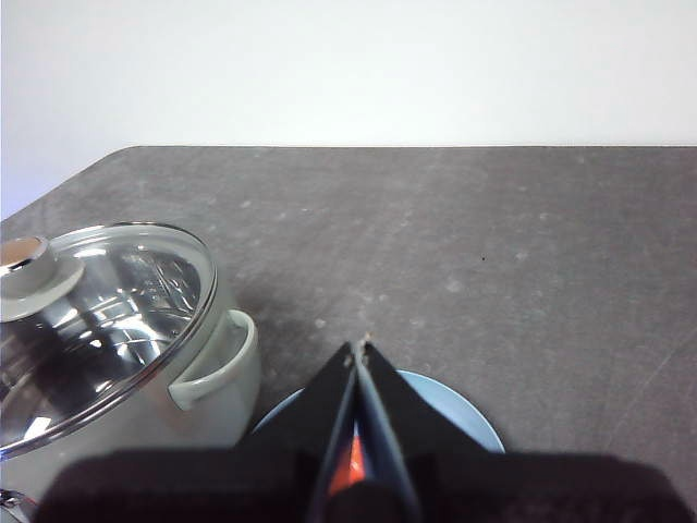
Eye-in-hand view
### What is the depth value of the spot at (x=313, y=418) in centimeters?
8.8 cm

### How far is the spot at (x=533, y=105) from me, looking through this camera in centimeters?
71.9 cm

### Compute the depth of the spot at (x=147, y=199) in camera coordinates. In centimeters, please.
81.2 cm

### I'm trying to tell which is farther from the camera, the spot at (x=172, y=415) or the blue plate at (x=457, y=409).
the blue plate at (x=457, y=409)

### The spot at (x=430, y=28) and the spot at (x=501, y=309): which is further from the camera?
the spot at (x=430, y=28)

